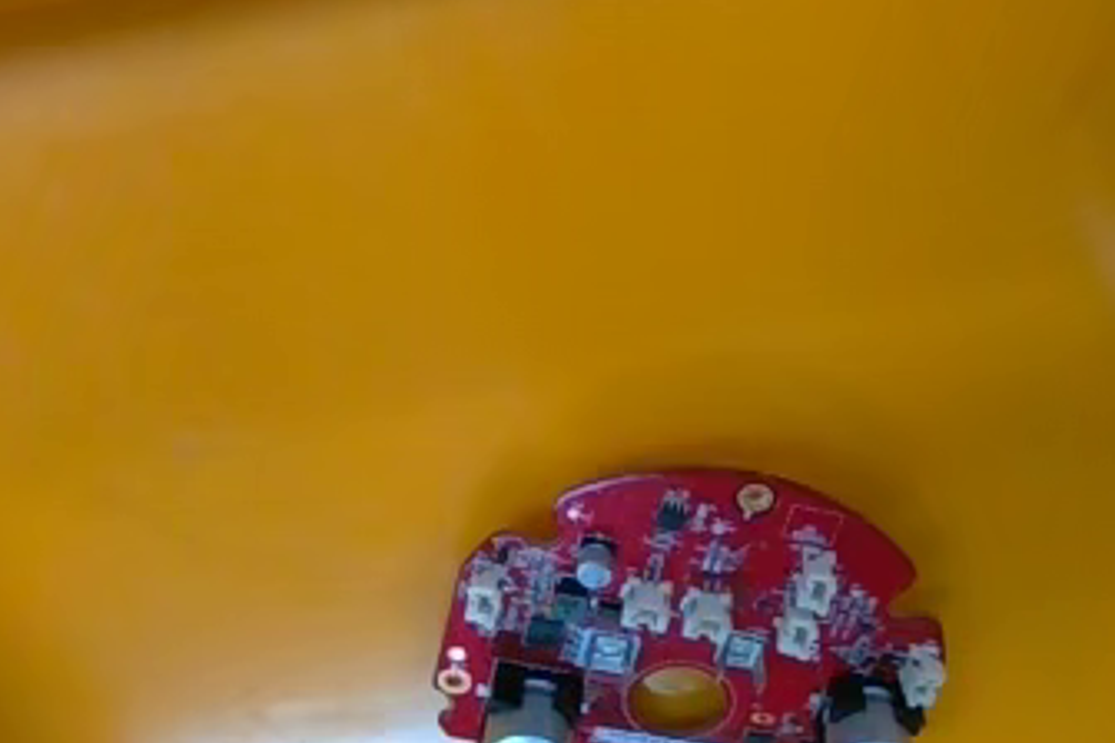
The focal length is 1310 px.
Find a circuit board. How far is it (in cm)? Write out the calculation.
Location: (791, 635)
Edge pixels: (446, 630), (942, 671)
Apparent size = sqrt((942 - 446)**2 + (671 - 630)**2) = 498 px
Physical size ~ 9.0 cm
Distance from the camera = focal length * physical size / apparent size = 1310 * 9.0 / 498 = 23.7 cm
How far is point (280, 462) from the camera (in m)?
0.229
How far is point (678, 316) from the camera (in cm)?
22.6
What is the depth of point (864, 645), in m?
0.240
